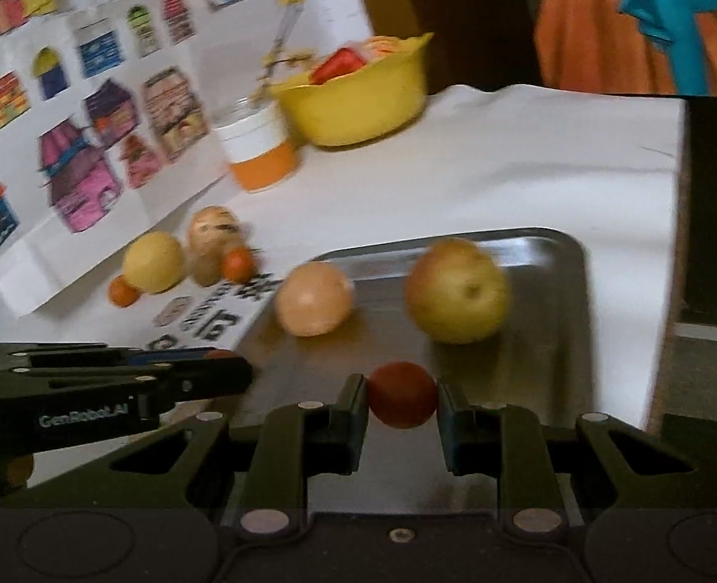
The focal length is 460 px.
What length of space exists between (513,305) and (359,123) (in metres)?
0.357

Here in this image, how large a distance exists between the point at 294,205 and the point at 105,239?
21.2 cm

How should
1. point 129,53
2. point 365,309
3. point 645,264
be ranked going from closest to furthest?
point 645,264, point 365,309, point 129,53

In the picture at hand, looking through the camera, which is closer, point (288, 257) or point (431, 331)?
point (431, 331)

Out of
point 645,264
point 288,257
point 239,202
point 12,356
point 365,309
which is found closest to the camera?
point 12,356

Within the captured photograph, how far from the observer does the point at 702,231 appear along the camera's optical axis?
740 millimetres

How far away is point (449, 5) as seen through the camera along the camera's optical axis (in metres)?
0.647

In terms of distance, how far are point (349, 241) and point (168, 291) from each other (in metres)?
0.186

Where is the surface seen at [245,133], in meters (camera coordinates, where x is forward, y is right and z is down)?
(0.505, -0.133, -0.180)

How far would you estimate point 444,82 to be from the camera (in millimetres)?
666

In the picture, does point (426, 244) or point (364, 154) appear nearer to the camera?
point (426, 244)

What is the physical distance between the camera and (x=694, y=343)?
0.849 m

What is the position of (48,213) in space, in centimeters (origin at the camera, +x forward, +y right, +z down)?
(39.8, -32.3, -7.6)

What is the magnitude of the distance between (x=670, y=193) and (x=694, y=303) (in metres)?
0.804

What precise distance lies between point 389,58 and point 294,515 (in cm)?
50.6

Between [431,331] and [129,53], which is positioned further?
[129,53]

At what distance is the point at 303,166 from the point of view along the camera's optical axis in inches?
22.53

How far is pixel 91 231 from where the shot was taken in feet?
1.425

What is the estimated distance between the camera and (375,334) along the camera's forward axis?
0.900 feet

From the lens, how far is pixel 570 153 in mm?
376

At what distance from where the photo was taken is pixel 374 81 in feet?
1.599

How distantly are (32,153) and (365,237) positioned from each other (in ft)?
1.147

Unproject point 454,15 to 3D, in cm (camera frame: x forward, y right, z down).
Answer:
(66.3, 15.2, -45.7)
